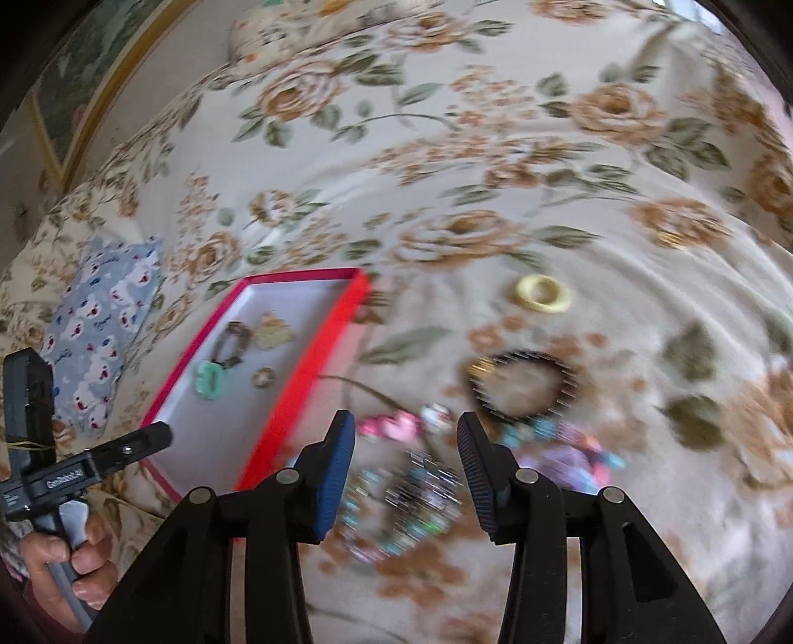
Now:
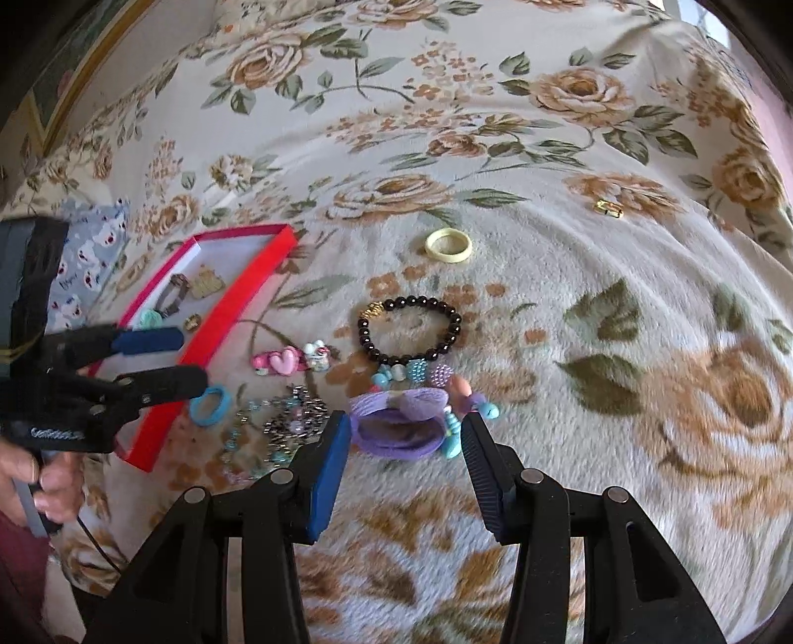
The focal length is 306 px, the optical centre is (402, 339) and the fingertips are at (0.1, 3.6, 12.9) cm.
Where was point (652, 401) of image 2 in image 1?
[730, 432]
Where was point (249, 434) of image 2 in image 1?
[369, 506]
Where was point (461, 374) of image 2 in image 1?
[584, 429]
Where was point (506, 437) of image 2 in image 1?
[629, 484]
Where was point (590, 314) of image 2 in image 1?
[675, 356]
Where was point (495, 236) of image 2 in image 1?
[582, 280]
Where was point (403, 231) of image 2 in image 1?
[489, 277]
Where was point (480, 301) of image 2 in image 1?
[584, 353]
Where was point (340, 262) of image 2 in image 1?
[430, 312]
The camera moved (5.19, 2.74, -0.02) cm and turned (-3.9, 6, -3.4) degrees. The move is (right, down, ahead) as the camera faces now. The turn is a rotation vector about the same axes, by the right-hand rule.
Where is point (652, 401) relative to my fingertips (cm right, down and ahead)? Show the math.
Same point in image 1: (730, 432)
Lens distortion: too large to triangulate
Depth ≈ 11.5 cm
Right of the camera ≈ 12.8 cm
Down from the camera ≈ 3.1 cm
From the fingertips = (right, down, depth) − fingertips = (12.8, 3.1, 11.5) − (0.1, 3.6, 12.9) = (12.7, -0.5, -1.4) cm
Between the fingers? no
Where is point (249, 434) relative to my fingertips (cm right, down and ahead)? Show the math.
Same point in image 1: (369, 506)
Lens distortion: too large to triangulate
Depth ≈ 16.2 cm
Right of the camera ≈ -9.3 cm
Down from the camera ≈ 5.7 cm
From the fingertips = (right, down, depth) − fingertips = (-9.3, 5.7, 16.2) − (0.1, 3.6, 12.9) = (-9.4, 2.1, 3.3) cm
Between the fingers? no
